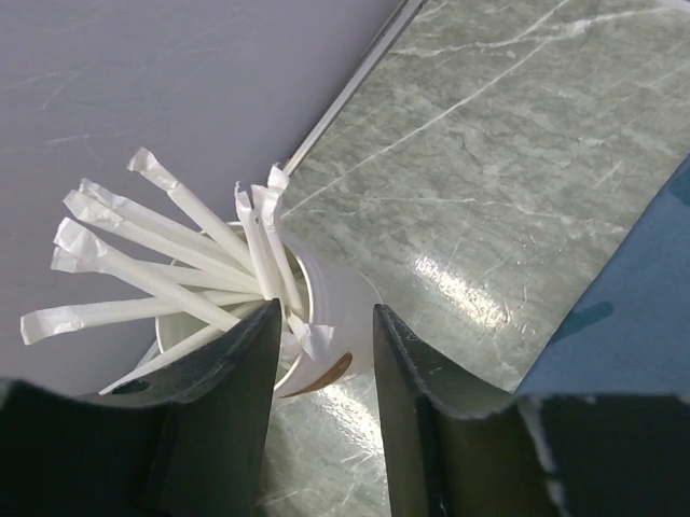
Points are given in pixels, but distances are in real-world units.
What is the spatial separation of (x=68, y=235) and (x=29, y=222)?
0.411 ft

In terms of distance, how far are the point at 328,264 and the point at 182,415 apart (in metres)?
0.205

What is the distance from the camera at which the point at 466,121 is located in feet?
1.213

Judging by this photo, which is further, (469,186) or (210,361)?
(469,186)

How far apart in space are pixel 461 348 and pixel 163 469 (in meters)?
0.306

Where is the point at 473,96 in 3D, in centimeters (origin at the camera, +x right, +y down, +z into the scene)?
(11.5, -14.6, 37.2)

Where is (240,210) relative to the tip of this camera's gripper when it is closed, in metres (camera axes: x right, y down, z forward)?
(-0.042, -0.041, 0.049)

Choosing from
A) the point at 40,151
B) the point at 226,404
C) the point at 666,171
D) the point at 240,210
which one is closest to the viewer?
the point at 226,404

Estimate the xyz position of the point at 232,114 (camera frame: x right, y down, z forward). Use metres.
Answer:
(-0.099, -0.130, 0.373)

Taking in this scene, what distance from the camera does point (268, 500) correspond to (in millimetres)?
369

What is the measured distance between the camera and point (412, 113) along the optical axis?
0.388 m

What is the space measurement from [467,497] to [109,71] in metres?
0.323

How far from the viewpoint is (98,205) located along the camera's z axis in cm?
21.6

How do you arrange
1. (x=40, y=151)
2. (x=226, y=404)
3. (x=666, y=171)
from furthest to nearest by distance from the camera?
(x=666, y=171) > (x=40, y=151) > (x=226, y=404)

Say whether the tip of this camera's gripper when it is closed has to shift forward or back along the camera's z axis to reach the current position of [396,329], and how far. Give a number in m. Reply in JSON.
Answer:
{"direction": "back", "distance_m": 0.034}

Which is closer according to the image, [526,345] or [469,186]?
[526,345]

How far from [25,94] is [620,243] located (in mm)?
409

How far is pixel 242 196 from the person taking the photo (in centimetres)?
19.2

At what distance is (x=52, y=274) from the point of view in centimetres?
33.6

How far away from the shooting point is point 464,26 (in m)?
0.387

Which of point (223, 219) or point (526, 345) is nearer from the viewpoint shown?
point (526, 345)

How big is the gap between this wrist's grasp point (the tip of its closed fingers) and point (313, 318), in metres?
0.073

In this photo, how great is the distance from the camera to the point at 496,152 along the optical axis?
0.356 meters

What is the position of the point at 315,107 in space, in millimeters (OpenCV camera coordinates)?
(-30, -163, 445)

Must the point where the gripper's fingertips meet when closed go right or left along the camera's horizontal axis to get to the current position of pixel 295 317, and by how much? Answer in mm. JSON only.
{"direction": "left", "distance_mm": 20}

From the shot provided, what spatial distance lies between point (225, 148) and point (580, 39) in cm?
32.1

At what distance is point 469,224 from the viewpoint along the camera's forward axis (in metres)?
0.353
